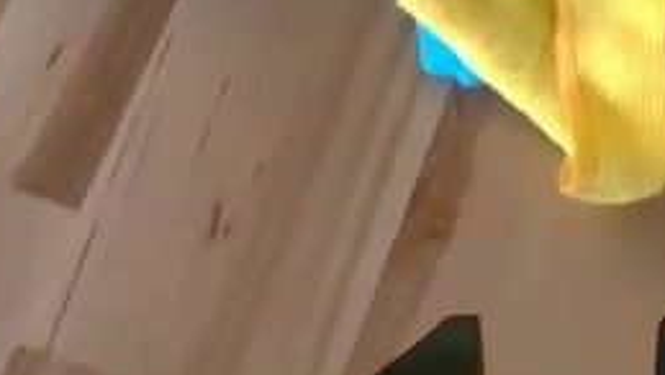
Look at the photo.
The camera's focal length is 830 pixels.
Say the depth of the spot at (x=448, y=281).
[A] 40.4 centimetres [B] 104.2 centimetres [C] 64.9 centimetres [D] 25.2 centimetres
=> [D]
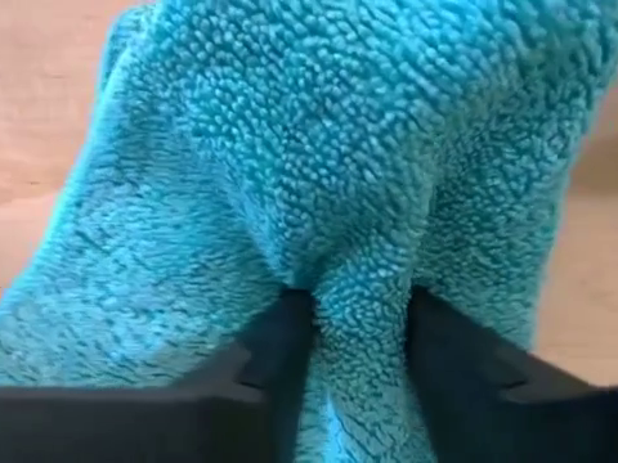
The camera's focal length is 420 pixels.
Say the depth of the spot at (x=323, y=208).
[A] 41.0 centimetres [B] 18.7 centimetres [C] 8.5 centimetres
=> [C]
